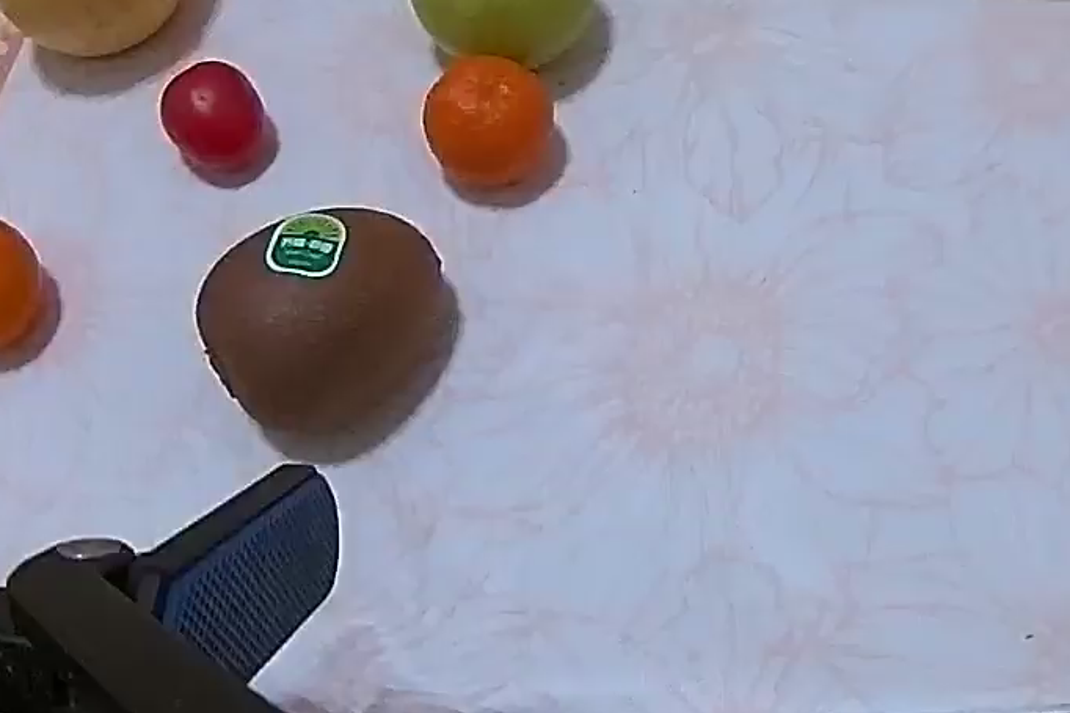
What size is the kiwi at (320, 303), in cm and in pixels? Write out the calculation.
True span ≈ 5.2 cm
Edges: (281, 220), (373, 413)
Apparent span = √((373 - 281)² + (413 - 220)²) = 214 px
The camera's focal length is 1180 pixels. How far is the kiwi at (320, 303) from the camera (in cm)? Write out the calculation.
Depth = focal length × true span / apparent span = 1180 × 5.2 / 214 = 28.7 cm
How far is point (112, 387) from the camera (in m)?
0.293
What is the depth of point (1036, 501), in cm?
27.7
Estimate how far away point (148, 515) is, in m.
0.272
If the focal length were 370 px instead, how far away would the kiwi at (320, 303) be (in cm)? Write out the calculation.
Depth = focal length × true span / apparent span = 370 × 5.2 / 214 = 9.0 cm
